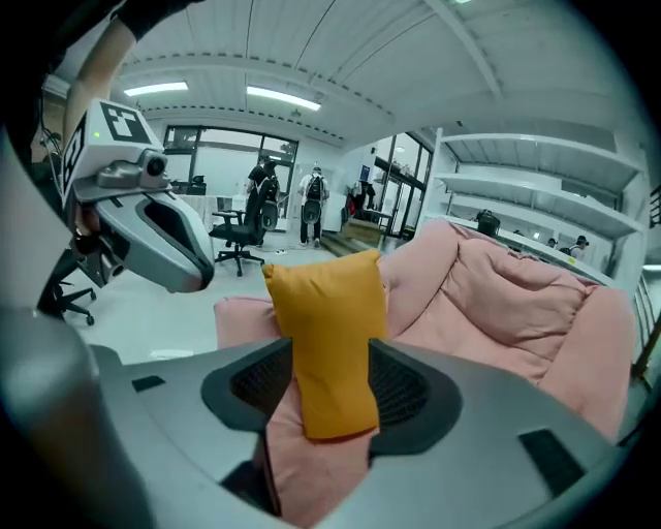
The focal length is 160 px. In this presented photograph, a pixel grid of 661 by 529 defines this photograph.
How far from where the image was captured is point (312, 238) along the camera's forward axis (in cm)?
365.0

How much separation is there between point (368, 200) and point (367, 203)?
8.0 cm

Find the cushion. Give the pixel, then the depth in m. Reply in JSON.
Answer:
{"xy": [324, 332], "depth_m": 0.199}

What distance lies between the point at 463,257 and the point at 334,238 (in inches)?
142.99

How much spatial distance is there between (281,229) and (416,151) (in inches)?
243.15

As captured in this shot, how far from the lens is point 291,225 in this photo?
393.6 centimetres

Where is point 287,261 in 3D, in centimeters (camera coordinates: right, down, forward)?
(-62.0, -0.6, 232.4)

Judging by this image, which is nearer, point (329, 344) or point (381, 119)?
point (329, 344)

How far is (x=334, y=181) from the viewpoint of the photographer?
431.8 centimetres

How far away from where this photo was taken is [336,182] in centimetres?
434.6

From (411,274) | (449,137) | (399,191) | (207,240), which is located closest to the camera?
(207,240)

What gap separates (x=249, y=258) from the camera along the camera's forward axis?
75.92 inches

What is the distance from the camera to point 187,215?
4.67 inches

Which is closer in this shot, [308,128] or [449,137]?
[449,137]

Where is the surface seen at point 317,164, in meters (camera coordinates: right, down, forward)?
(-0.290, -2.540, 3.699)

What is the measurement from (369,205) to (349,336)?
4928mm

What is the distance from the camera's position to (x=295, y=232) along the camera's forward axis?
4024 millimetres

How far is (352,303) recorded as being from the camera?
209mm
